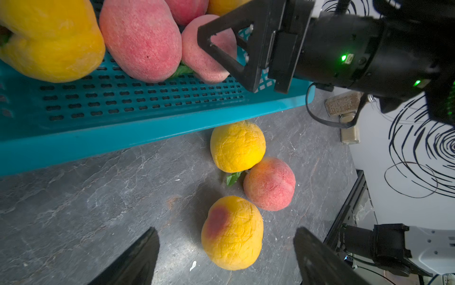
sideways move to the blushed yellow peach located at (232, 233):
Right 0.3 in.
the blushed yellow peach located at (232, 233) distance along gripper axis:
2.0 in.
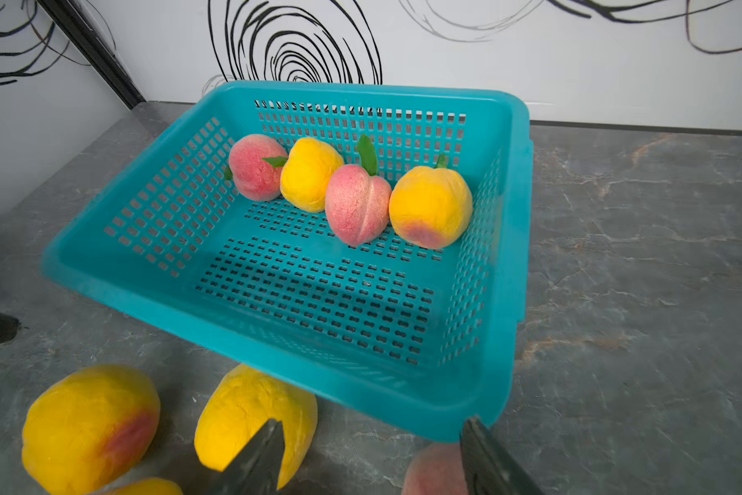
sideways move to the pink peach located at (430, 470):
Right 1.1 in.
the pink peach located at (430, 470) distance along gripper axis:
0.9 in.
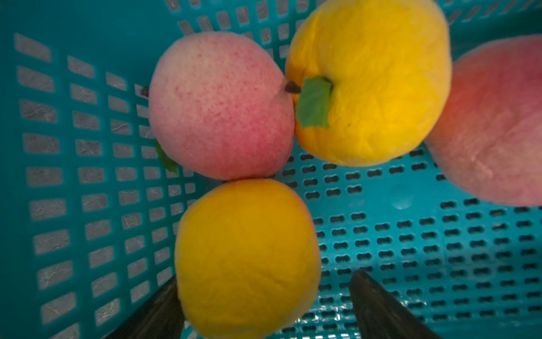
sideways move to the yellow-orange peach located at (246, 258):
Left 0.3 in.
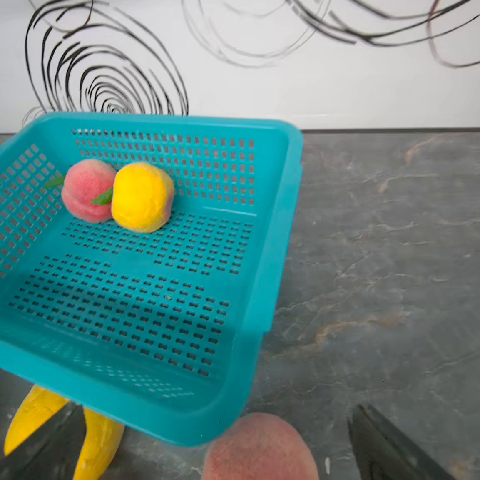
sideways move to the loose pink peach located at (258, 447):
Right 0.7 in.
